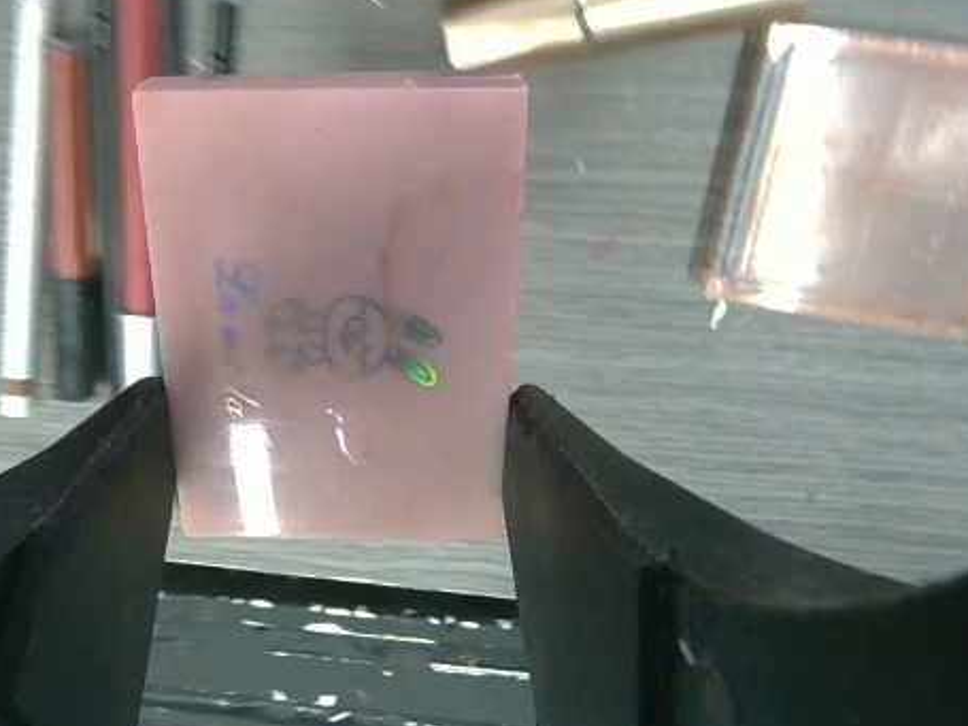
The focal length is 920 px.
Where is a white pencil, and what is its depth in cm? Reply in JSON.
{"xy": [24, 239], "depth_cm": 26.4}
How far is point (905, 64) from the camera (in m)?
0.210
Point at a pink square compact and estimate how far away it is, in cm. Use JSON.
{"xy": [330, 184], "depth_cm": 12.4}
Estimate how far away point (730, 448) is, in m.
0.253
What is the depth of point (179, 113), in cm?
12.2
